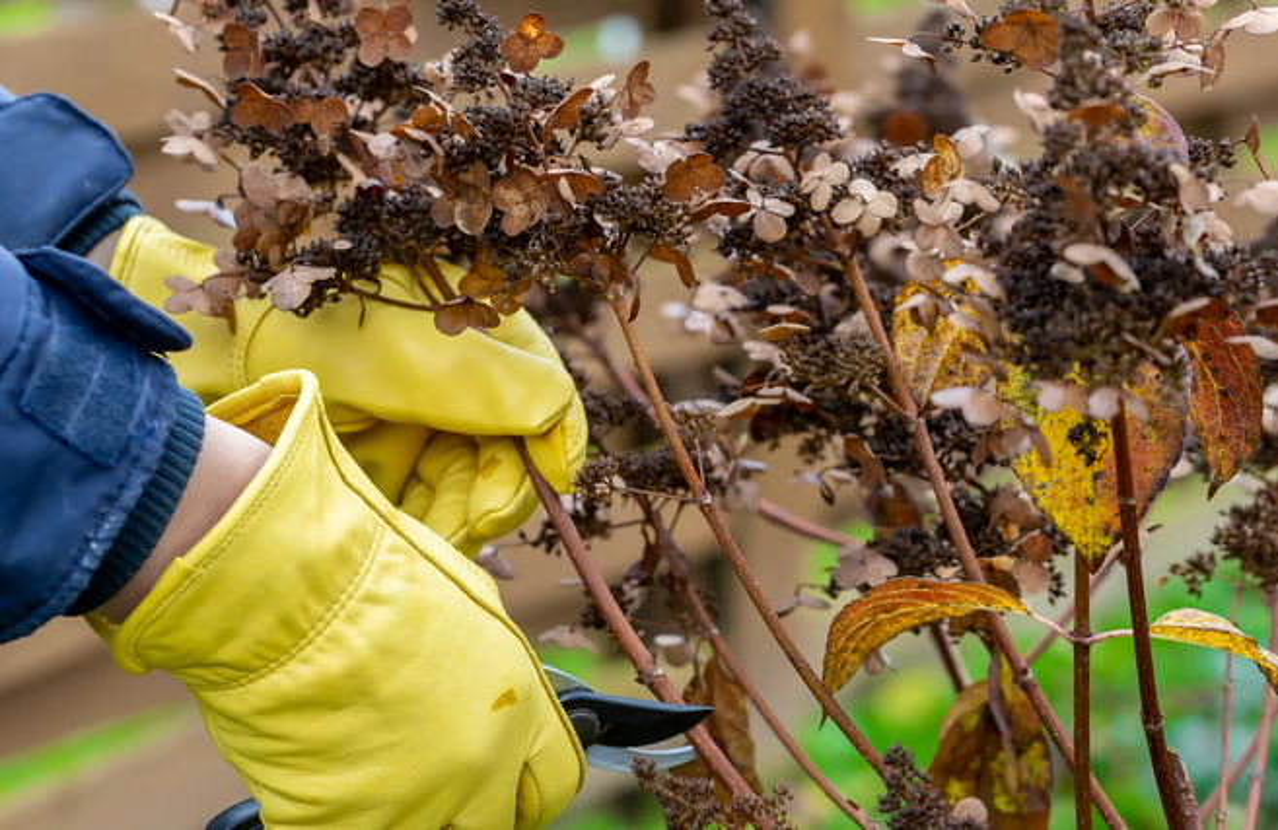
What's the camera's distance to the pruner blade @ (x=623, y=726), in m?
The depth is 0.714 metres.
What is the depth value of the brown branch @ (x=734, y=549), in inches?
26.4 inches.
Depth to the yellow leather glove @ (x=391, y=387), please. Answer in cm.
Approximately 72.9 centimetres.
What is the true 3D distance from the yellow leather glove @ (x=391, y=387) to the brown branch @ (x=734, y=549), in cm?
Close to 16.0 centimetres.
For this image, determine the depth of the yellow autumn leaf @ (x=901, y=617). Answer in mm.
Depth: 645 millimetres.
